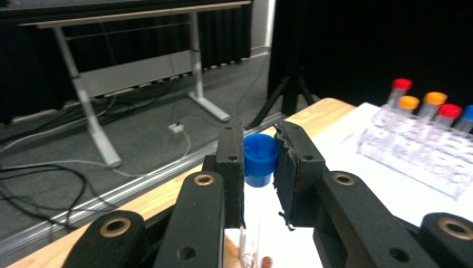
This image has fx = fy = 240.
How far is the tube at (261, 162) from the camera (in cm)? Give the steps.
Real size ~ 2.1 cm
Opposite edges: (261, 133), (261, 187)
Size in pixels = 187 - 133 = 54 px
Distance from the camera = focal length * real size / size in pixels = 240 * 2.1 / 54 = 9.3 cm
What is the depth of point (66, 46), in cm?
118.7
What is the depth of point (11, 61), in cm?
147.1
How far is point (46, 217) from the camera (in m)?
1.036
